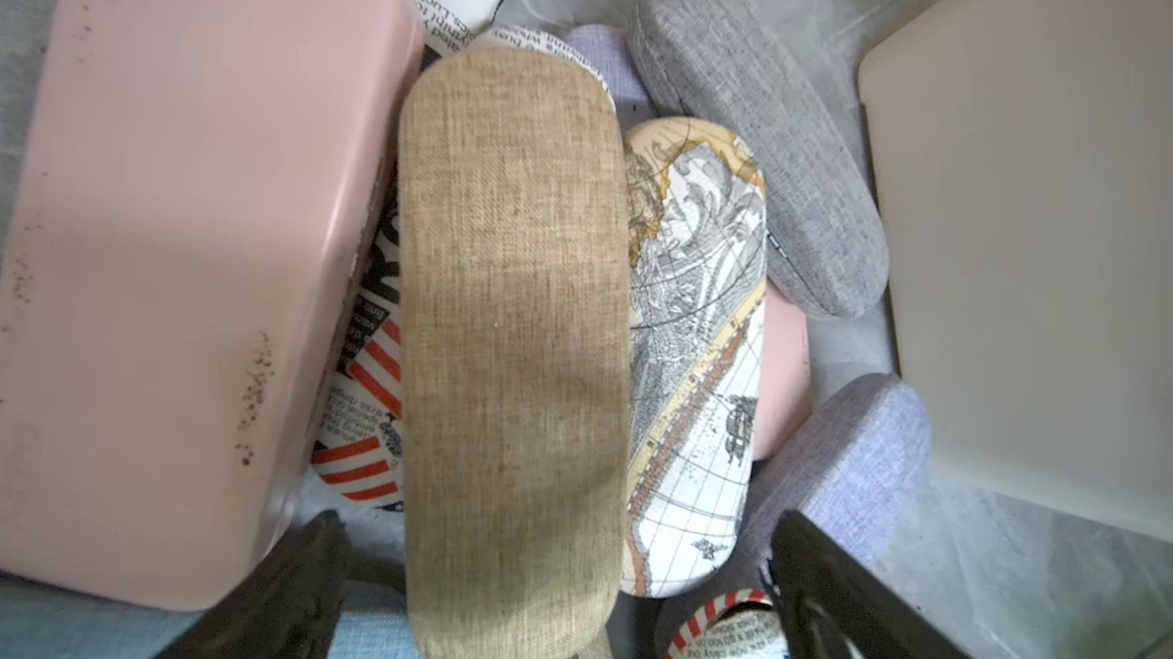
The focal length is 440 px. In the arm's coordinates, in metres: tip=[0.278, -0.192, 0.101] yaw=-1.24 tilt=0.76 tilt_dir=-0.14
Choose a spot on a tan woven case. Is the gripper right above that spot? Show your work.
Tan woven case: at (515, 307)
Going straight down, the gripper lands at: (529, 515)
Error right in the picture: about -0.008 m
Error up in the picture: about 0.047 m
Picture right, in the arm's axes = (cos(yaw), sin(yaw)) = (cos(-1.24), sin(-1.24)) = (0.325, -0.946)
Picture up, in the arm's axes = (-sin(yaw), cos(yaw)) = (0.946, 0.325)
Move = error right * picture right + error up * picture up = -0.008 * (0.325, -0.946) + 0.047 * (0.946, 0.325) = (0.042, 0.023) m
Goal = tip + move = (0.278, -0.192) + (0.042, 0.023) = (0.320, -0.169) m
Length of the move = sqrt(0.042^2 + 0.023^2) = 0.048 m
Lined up (within 0.02 m)? 0.048 >= 0.02, so no
